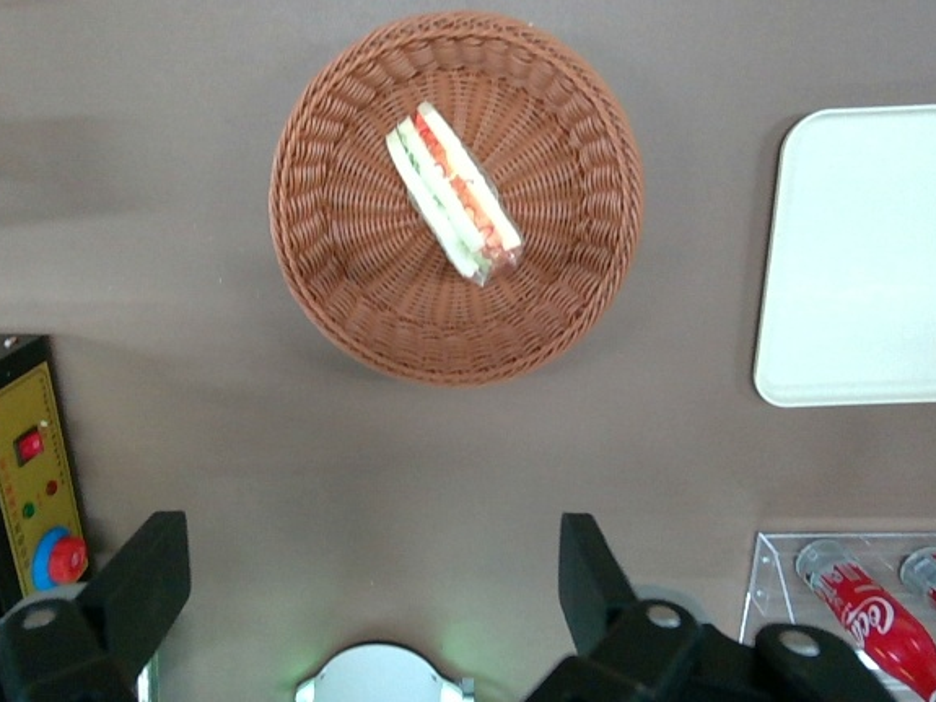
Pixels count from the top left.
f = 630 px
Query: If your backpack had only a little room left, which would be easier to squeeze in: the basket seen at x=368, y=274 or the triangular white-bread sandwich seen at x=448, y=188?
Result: the triangular white-bread sandwich
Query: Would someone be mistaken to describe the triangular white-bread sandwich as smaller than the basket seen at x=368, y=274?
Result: no
